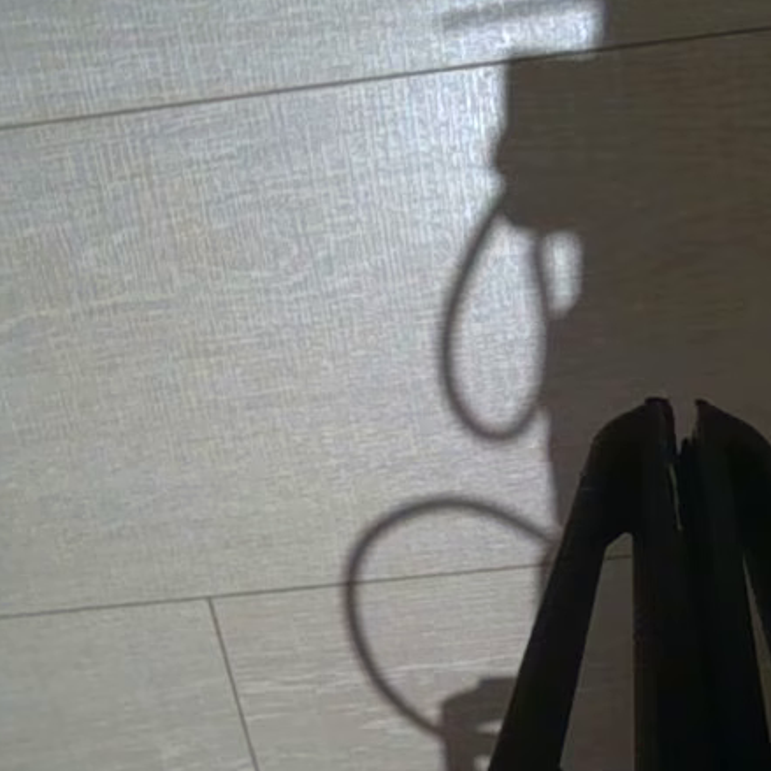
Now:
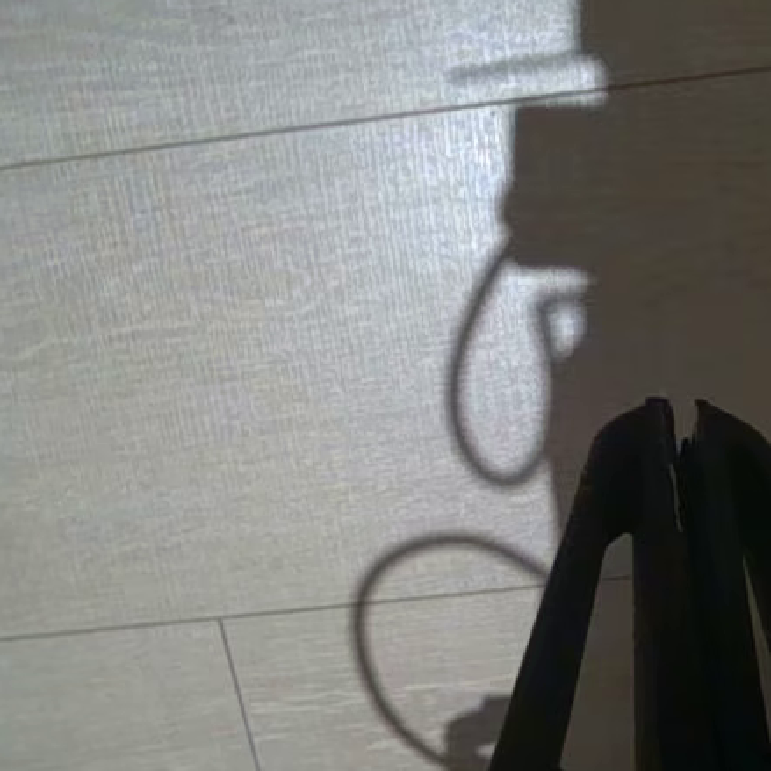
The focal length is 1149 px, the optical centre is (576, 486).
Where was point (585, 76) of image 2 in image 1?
[583, 31]
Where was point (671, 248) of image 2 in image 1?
[674, 217]
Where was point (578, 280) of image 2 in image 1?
[577, 250]
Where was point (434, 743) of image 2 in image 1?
[430, 723]
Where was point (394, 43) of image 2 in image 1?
out of view
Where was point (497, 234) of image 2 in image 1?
[493, 202]
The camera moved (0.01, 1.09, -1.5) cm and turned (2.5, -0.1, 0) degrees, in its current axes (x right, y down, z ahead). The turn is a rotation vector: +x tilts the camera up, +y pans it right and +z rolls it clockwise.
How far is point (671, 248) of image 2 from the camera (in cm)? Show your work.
Match in image 1: (674, 217)
Lens distortion: small
Without the rotation = (674, 217) rotated by (-2.5, 0.1, 0) degrees = (675, 269)
Disparity in y = 269 − 248 = 21 px
Pixels from centre = 269 − 486 = -217 px
Depth = (focal length × move down − pixels from centre × move ahead) ÷ disparity = (1149 × 1.09 − (-217) × (-1.5)) ÷ 21 = (1252.41 − 325.5) ÷ 21 = 926.91 ÷ 21 = 44.1 cm
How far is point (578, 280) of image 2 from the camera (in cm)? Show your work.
Match in image 1: (577, 250)
Lens distortion: small
Without the rotation = (577, 250) rotated by (-2.5, 0.1, 0) degrees = (579, 302)
Disparity in y = 302 − 280 = 22 px
Pixels from centre = 302 − 486 = -184 px
Depth = (focal length × move down − pixels from centre × move ahead) ÷ disparity = (1149 × 1.09 − (-184) × (-1.5)) ÷ 22 = (1252.41 − 276) ÷ 22 = 976.41 ÷ 22 = 44.4 cm
